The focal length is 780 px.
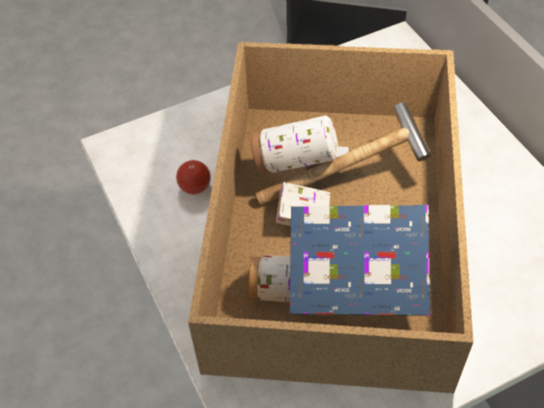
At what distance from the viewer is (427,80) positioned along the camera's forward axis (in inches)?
58.31

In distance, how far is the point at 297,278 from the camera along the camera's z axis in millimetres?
1199

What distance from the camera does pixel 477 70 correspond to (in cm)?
157.7

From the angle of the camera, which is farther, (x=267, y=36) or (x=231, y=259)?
(x=267, y=36)

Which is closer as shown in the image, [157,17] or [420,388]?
[420,388]

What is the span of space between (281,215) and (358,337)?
33.2 centimetres

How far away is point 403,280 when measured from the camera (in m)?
1.176

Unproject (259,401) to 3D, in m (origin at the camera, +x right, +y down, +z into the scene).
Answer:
(-0.019, 0.307, 1.206)

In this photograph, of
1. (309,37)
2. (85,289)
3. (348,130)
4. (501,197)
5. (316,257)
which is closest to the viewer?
(316,257)

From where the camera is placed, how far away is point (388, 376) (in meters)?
1.180

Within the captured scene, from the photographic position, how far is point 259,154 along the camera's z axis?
54.15 inches

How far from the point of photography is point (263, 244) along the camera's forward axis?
138.3 cm

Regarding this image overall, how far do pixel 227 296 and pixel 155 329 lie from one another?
1.058 m

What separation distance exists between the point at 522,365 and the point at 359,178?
45.1 cm

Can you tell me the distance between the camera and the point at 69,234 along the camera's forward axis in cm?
254.2

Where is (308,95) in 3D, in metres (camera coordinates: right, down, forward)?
(0.072, -0.216, 1.543)

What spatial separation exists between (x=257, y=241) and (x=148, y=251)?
0.197m
